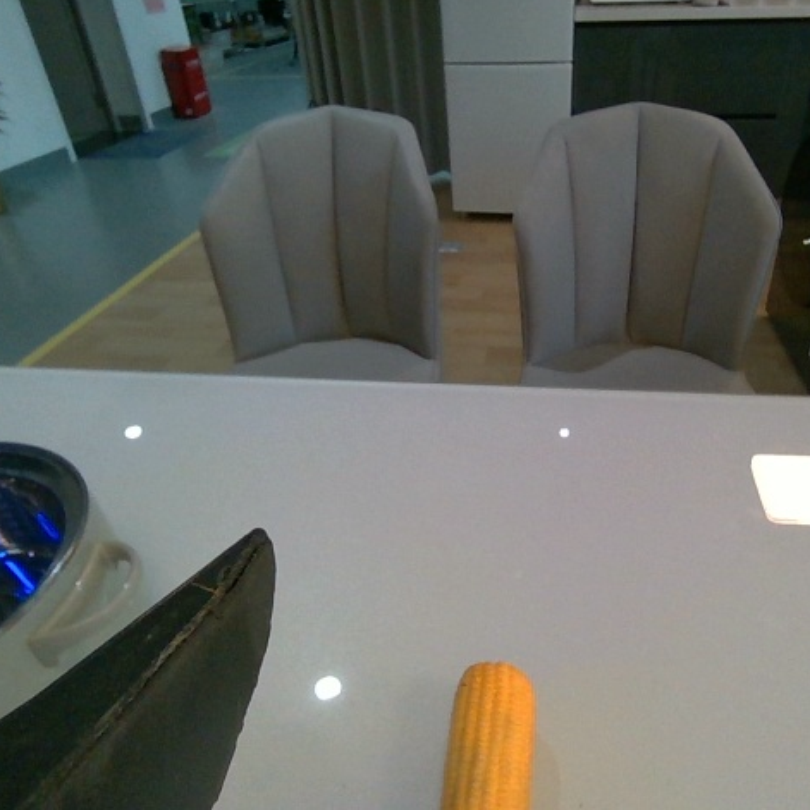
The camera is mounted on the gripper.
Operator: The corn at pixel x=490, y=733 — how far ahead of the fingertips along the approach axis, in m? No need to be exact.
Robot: 0.16 m
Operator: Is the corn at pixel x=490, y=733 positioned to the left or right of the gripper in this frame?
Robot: left
